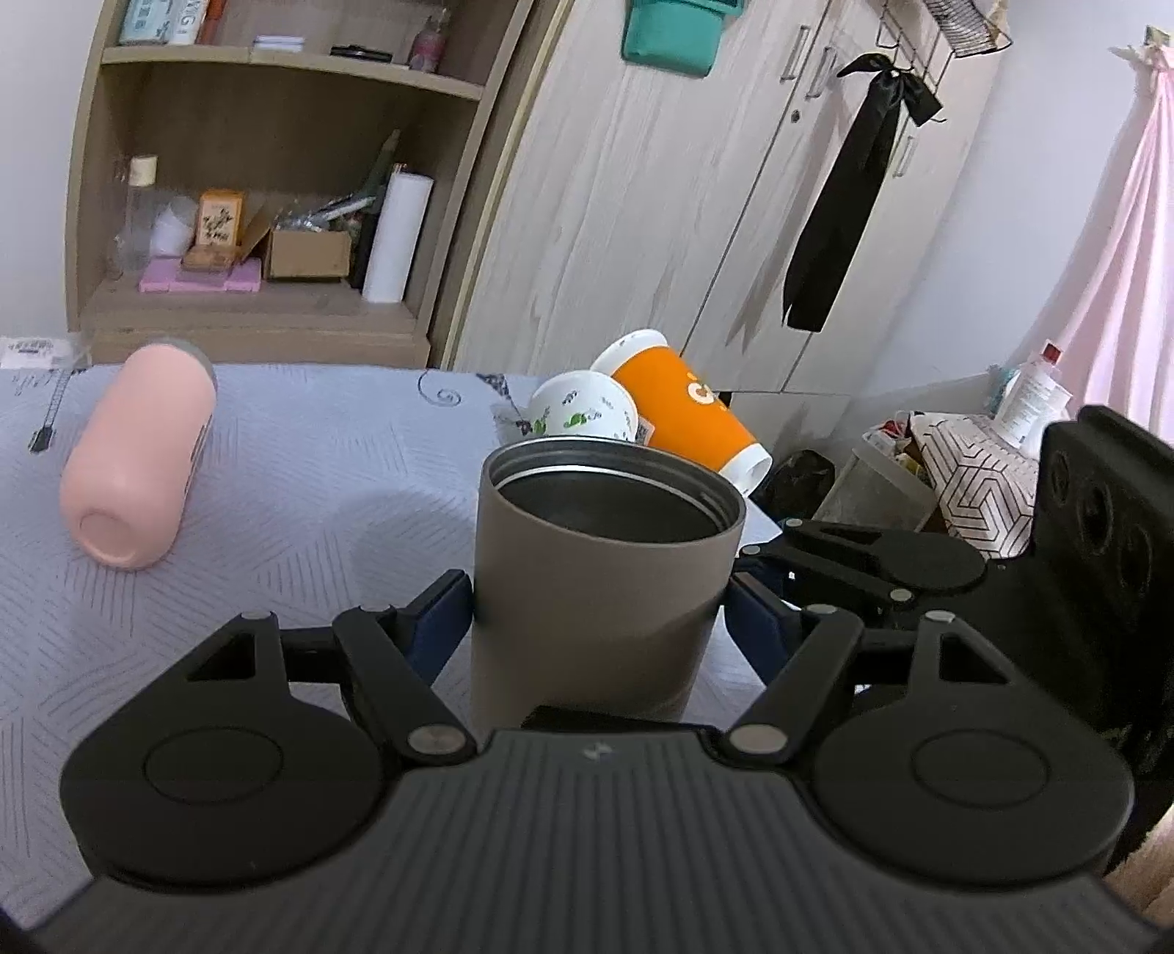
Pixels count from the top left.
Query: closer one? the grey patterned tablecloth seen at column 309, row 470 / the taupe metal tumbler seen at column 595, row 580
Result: the taupe metal tumbler
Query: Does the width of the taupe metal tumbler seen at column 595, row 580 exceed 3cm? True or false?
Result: true
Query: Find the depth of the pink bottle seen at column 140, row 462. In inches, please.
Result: around 6.2in
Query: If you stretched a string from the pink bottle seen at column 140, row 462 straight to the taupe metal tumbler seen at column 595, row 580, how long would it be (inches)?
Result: around 7.2in
